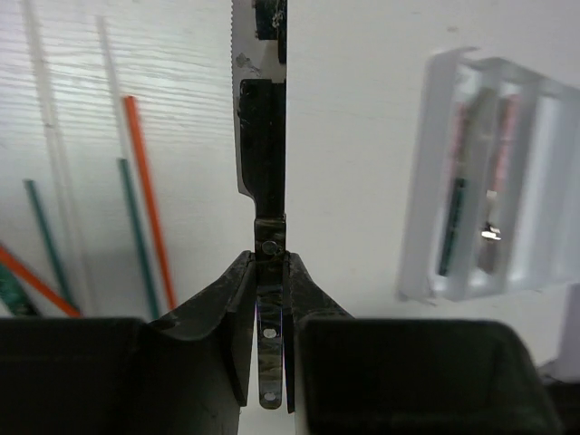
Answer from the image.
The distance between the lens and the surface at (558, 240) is 22 inches.
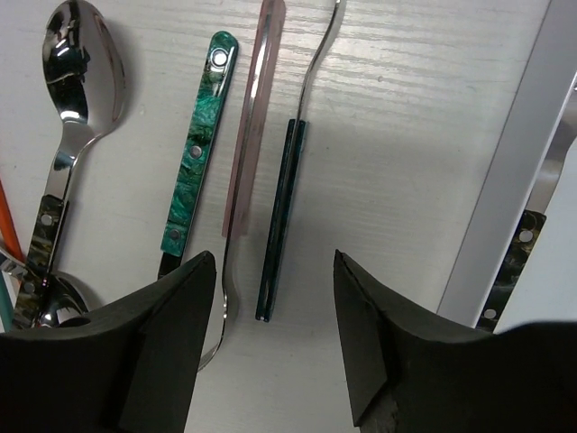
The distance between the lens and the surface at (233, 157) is 7 inches.
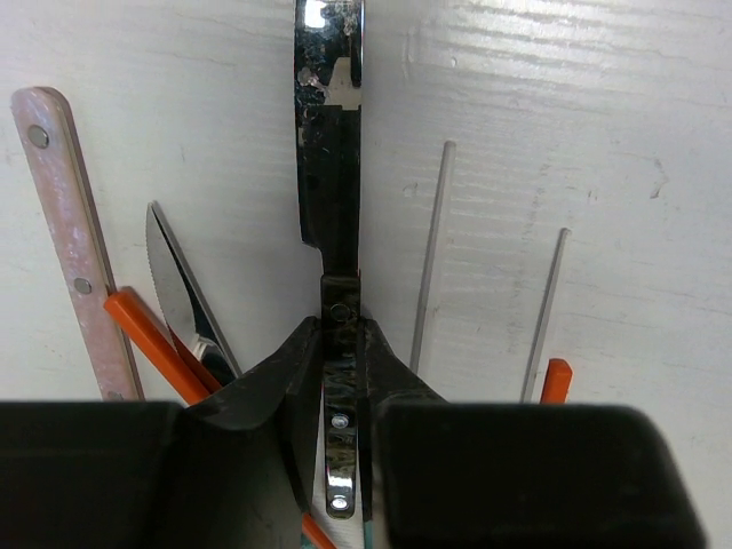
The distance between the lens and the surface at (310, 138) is 5 inches.
